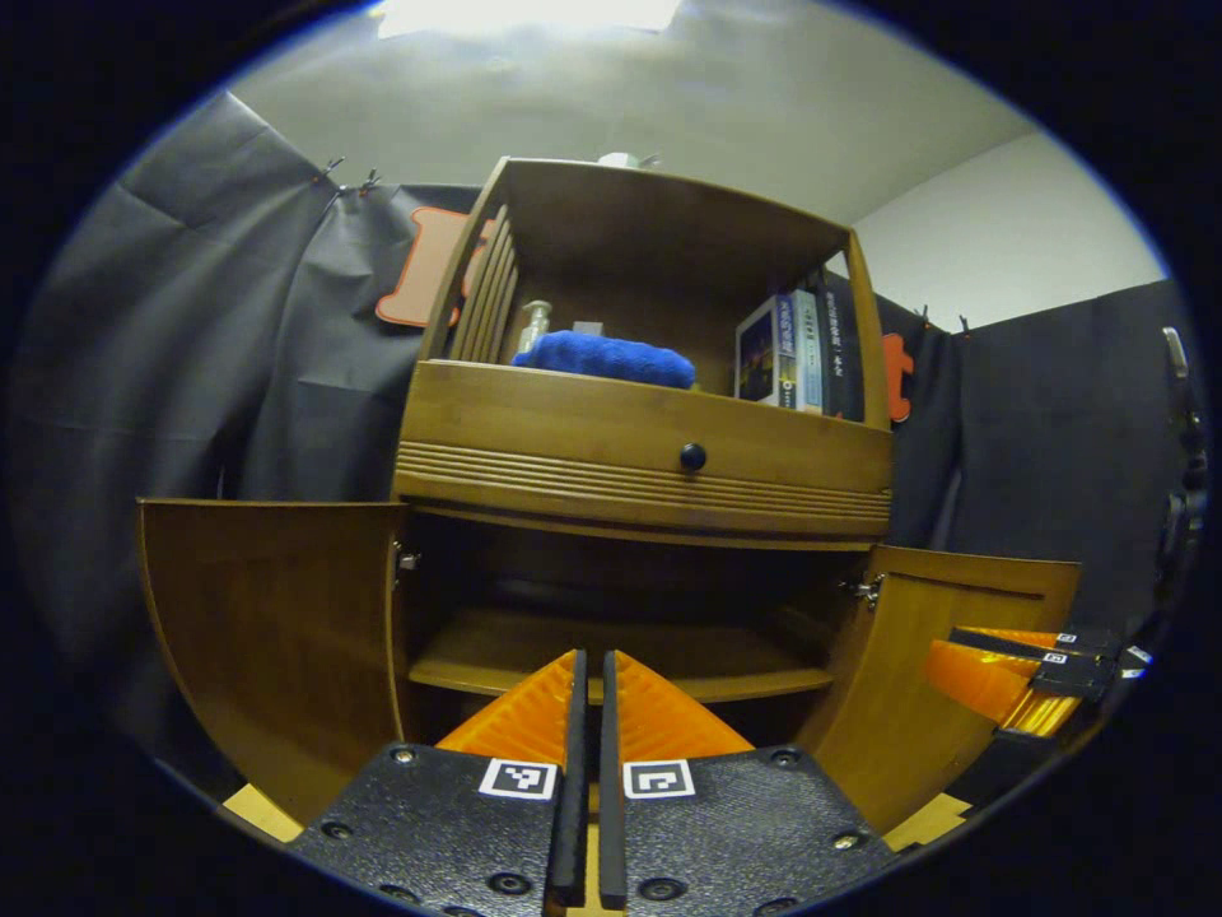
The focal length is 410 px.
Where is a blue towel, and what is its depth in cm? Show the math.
Pixel: (567, 352)
Opposite edges: (534, 347), (693, 369)
Size in pixels = √((693 − 534)² + (369 − 347)²) = 161 px
Real size ≈ 16.5 cm
Distance from the camera = focal length × real size ÷ size in pixels = 410 × 16.5 ÷ 161 = 42.0 cm
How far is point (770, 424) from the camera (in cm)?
37.3
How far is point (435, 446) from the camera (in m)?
0.34
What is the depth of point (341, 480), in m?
0.62
